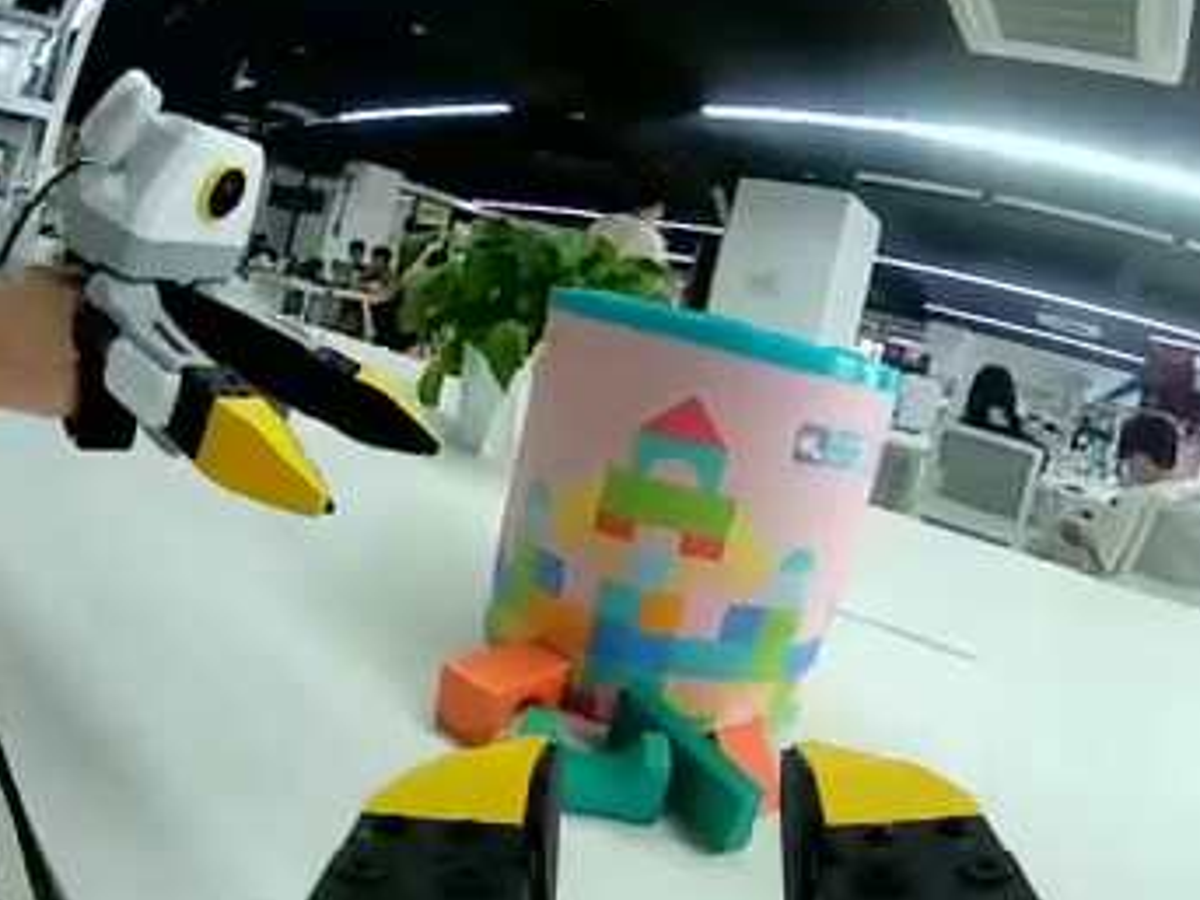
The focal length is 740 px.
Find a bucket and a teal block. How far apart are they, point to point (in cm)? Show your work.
Bucket: pixel (697, 453), depth ≈ 32.3 cm
Teal block: pixel (711, 796), depth ≈ 25.8 cm
Gap across the image ≈ 13.2 cm
Depth gap = 32.3 − 25.8 = 6.5 cm
Straight-line distance = √(gap across the image² + depth gap²) = √(13.2² + 6.5²) = 14.7 cm
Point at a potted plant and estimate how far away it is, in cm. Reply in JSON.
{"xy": [481, 299], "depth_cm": 79.3}
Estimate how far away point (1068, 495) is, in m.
2.662
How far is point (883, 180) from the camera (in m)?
5.157
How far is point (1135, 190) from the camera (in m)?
3.788
